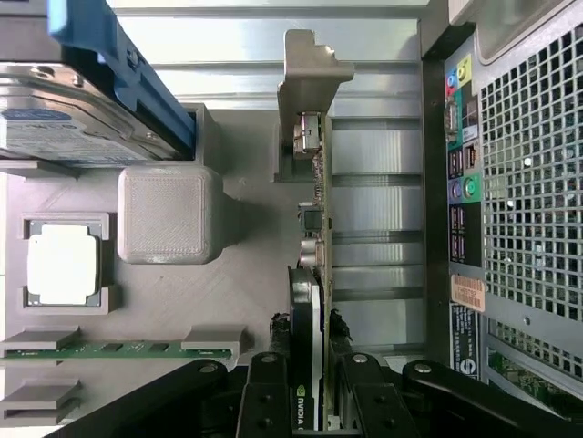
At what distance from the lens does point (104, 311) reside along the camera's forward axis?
0.23 meters

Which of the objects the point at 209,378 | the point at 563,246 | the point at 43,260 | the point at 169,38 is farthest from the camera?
the point at 169,38

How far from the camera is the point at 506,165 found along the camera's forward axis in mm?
175

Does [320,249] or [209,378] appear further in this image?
[320,249]

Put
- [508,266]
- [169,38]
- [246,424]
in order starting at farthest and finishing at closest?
[169,38] > [508,266] > [246,424]

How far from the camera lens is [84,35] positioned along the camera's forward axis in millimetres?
88

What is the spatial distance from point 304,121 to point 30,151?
143mm

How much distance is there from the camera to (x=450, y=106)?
8.67 inches

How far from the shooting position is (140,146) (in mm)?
176

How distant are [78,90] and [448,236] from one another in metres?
0.21

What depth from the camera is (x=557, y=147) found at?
0.14m

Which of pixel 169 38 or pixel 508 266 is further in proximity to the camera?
pixel 169 38

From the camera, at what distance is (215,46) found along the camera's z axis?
0.25m

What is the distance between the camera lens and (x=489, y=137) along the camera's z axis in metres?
0.19

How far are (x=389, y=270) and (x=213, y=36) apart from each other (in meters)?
0.20

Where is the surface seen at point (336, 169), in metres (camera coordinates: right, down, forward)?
(0.032, -0.037, 0.250)

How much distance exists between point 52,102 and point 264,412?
113mm

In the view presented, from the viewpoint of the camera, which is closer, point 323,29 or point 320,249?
point 320,249

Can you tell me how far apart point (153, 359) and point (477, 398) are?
18.2 cm

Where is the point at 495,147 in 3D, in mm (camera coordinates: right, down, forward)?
(106, -39, 185)

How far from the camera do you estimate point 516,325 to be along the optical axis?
0.17 m

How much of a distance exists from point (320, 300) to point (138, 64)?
10.7 cm

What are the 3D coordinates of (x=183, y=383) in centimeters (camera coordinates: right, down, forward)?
(-2.9, 4.3, 9.5)
